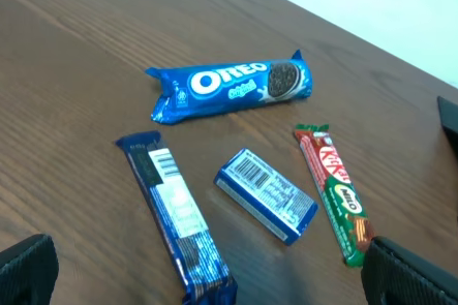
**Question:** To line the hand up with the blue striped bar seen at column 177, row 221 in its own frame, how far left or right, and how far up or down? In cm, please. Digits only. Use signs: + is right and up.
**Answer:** (-2.0, -7.7)

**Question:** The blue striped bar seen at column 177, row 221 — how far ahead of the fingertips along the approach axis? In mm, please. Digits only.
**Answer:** 104

